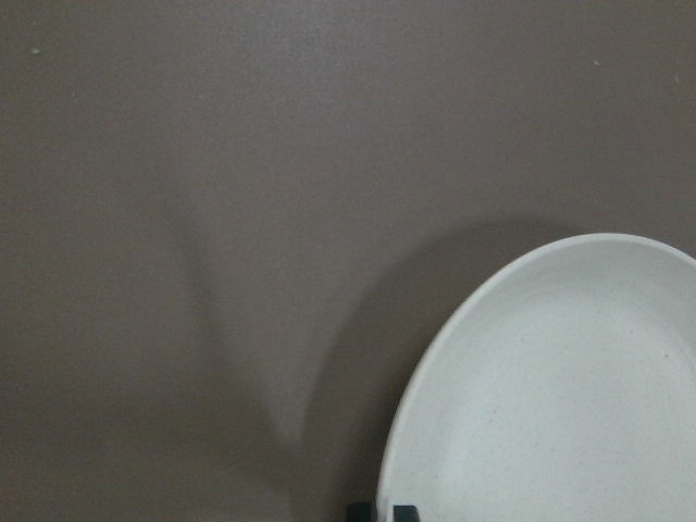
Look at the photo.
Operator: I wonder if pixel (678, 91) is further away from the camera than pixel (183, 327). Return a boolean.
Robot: True
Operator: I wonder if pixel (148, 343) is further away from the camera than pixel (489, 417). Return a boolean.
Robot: False
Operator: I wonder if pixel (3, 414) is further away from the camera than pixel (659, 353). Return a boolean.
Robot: False
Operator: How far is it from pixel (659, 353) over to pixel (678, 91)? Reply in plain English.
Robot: The vector from pixel (659, 353) to pixel (678, 91) has a length of 13.1 cm.
